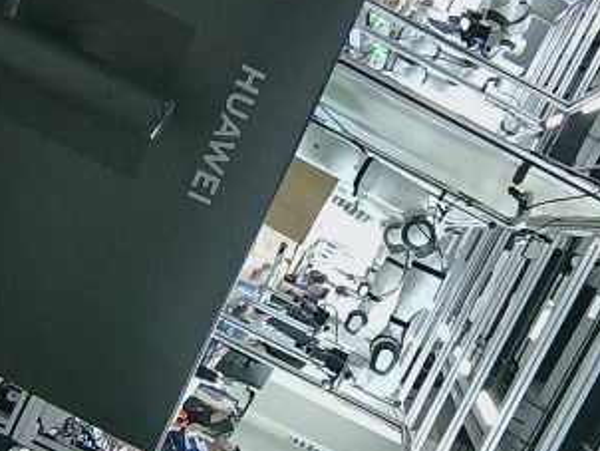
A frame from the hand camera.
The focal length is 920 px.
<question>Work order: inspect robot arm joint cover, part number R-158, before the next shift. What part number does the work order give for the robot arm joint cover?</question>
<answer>R-158</answer>
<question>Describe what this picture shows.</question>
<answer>A tilted view of a workspace with a large dark panel marked HUAWEI on the left, and white robot arms, metal frames and cluttered equipment on the right.</answer>
<question>Could you estimate how far the spot at pixel x=132, y=146 is from the camera? (Unit: cm) A rough figure will do.</question>
<answer>71 cm</answer>
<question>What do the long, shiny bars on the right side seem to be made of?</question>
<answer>Metal, possibly aluminum</answer>
<question>In terms of distance to the camera, which is greater: the spot at pixel x=52, y=269 or the point at x=114, y=106?</question>
<answer>the spot at pixel x=52, y=269</answer>
